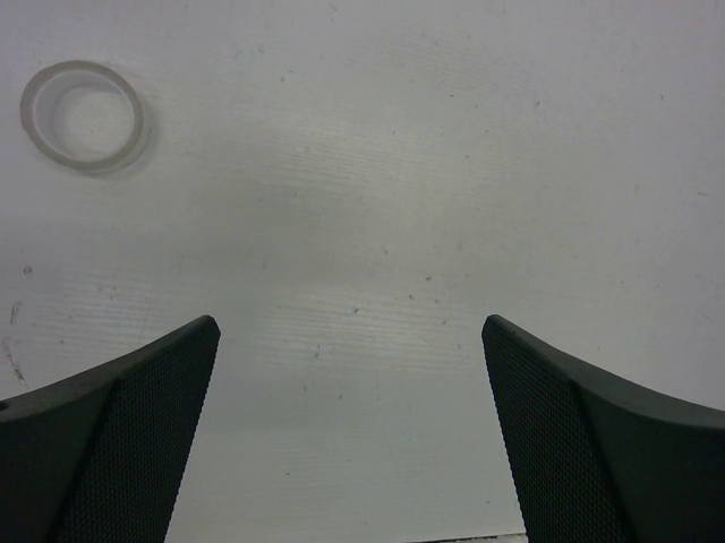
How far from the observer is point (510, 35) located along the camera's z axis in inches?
10.71

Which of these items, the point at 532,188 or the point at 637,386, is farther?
the point at 532,188

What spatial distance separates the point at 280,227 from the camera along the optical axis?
25.3cm

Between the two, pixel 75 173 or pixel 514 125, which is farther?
pixel 514 125

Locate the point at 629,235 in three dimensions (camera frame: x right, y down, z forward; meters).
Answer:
(0.189, -0.029, 0.319)

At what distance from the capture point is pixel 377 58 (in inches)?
9.97

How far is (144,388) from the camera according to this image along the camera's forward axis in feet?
0.332

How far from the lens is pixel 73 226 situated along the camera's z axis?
0.225m

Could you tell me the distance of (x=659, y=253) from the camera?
0.329m

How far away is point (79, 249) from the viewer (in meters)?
0.227

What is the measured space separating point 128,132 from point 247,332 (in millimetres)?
123

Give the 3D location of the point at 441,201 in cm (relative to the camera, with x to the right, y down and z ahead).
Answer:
(4.5, -4.6, 27.6)

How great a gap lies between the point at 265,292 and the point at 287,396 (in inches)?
2.60

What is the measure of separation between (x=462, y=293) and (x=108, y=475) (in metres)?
0.233

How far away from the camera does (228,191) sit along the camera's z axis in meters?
0.242

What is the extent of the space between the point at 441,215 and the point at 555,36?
13.7cm

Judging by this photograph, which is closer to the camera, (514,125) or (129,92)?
(129,92)

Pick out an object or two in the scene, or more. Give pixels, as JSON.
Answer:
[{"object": "clear tape roll", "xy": [83, 117]}]
